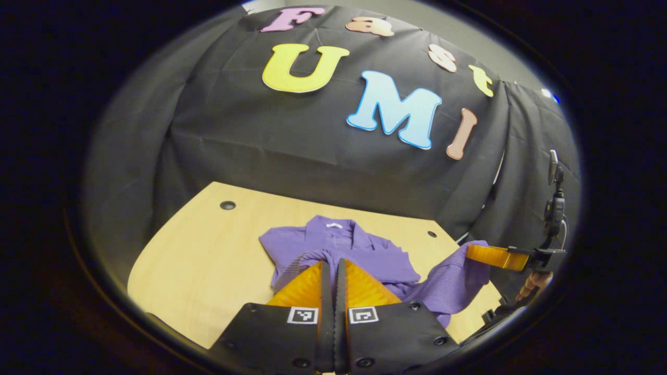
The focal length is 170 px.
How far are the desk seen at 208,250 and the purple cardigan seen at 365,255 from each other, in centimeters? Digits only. 42.8
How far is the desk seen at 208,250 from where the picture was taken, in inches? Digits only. 12.1
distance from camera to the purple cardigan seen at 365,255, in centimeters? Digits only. 43.8
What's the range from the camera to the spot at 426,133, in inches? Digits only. 25.3
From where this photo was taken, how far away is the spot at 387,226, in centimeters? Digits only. 68.5
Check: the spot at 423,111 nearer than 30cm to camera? no
